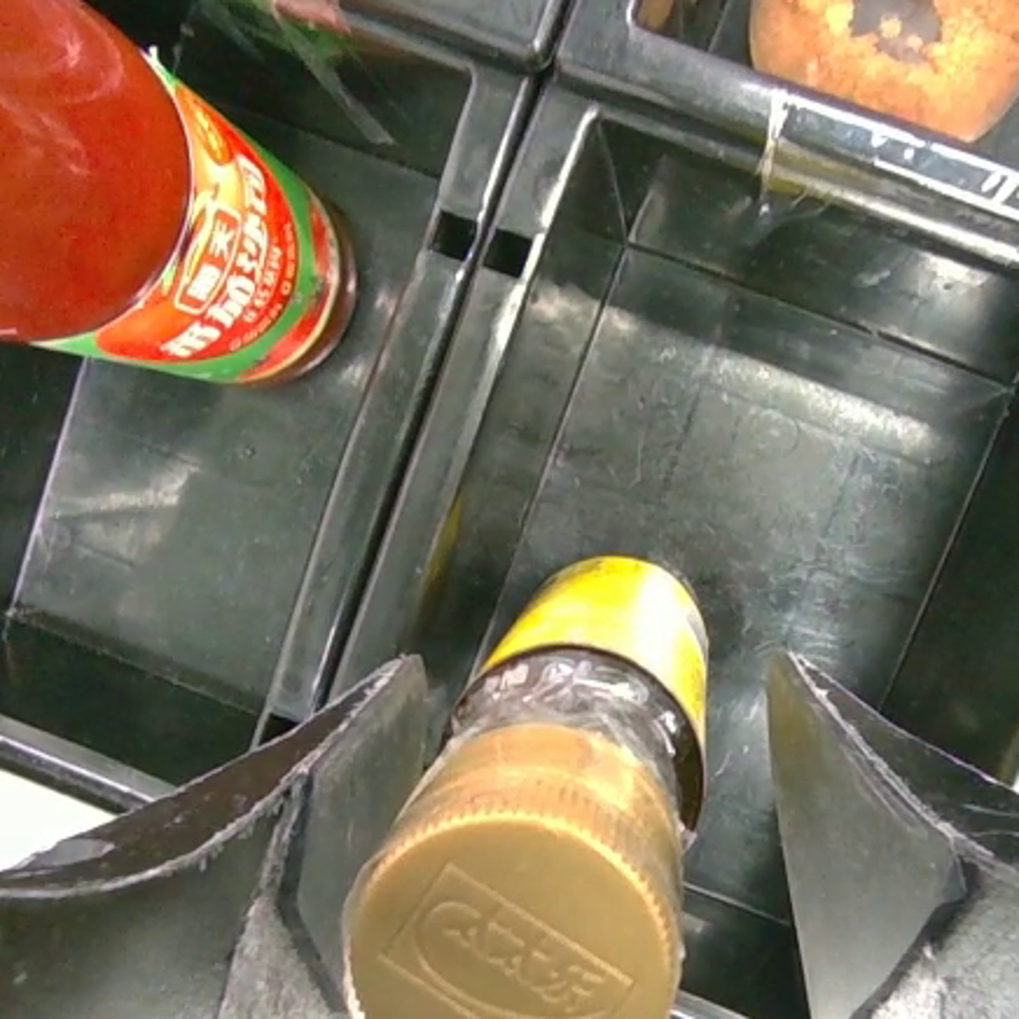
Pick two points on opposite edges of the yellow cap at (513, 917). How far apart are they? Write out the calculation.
True size: about 2.8 cm
Edge pixels: (349, 917), (676, 917)
Size in the image = 676 - 349 = 327 px
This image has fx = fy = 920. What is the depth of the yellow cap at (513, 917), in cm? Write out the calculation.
Distance from the camera = focal length * true size / size in the image = 920 * 2.8 / 327 = 7.9 cm
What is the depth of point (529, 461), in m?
0.219
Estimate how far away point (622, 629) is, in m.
0.139
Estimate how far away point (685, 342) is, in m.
0.221
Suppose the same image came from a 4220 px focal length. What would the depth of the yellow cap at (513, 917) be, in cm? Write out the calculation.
Distance from the camera = focal length * true size / size in the image = 4220 * 2.8 / 327 = 36.1 cm
